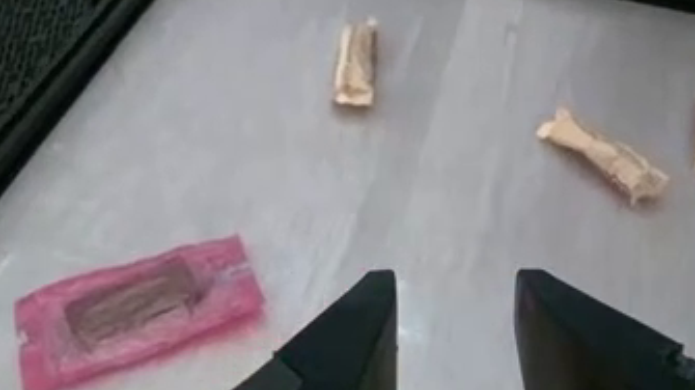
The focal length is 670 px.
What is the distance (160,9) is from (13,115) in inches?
5.35

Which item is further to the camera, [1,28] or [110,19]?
[1,28]

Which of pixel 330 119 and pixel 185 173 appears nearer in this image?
pixel 185 173

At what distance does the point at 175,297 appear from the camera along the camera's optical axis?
0.334m

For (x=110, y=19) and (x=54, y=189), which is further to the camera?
(x=110, y=19)

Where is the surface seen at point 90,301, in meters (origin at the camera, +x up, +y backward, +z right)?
(-0.051, -0.331, -0.123)

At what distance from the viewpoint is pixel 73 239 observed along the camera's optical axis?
1.178 ft

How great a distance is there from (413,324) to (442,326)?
1.4 cm

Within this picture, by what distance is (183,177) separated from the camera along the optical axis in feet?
1.269

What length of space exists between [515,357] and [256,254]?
141mm

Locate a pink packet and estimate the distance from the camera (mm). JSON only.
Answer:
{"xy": [135, 310], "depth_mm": 329}

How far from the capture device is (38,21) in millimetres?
906

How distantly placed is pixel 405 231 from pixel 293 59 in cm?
15.5

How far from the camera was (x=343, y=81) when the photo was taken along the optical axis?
0.422 m

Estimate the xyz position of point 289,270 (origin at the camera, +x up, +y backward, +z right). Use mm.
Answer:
(-39, -350, -29)

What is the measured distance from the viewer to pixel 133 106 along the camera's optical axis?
42.1 centimetres

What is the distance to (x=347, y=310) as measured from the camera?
9.0 cm

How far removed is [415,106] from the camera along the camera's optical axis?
0.426m
